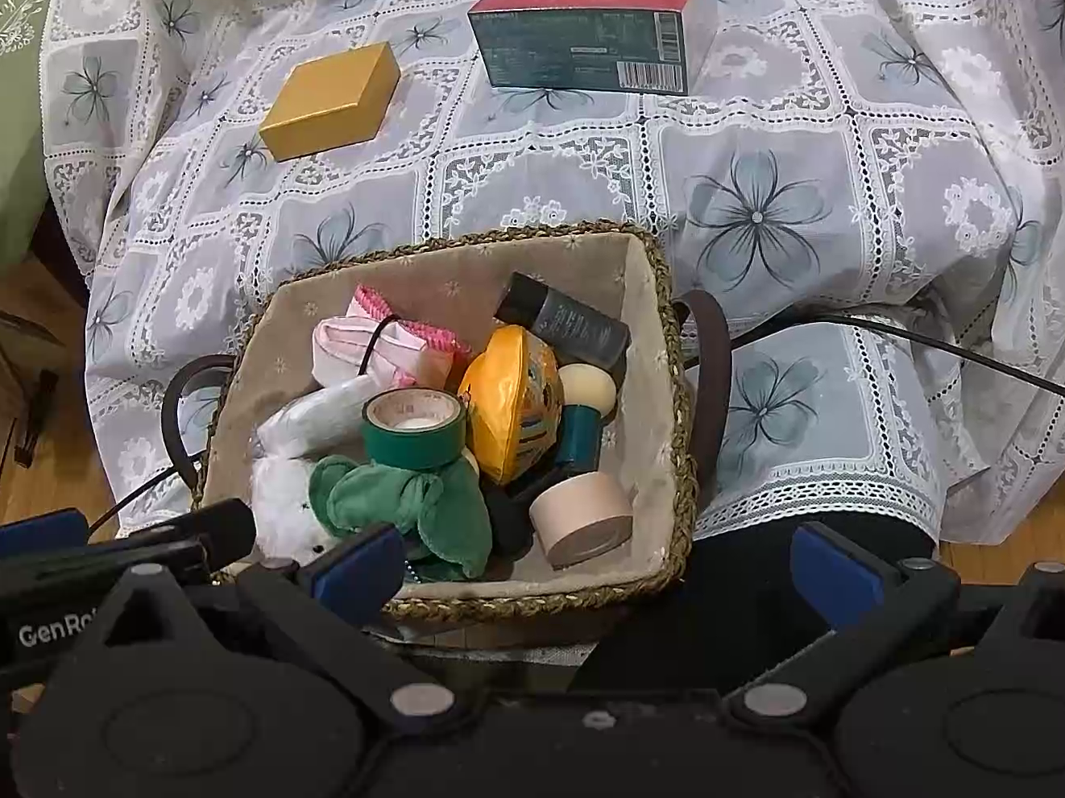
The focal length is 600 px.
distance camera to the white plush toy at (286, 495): 0.26 m.
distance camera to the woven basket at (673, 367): 0.26 m.
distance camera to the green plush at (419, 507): 0.24 m.
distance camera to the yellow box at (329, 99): 0.36 m.
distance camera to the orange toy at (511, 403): 0.27 m.
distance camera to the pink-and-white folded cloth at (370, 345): 0.30 m.
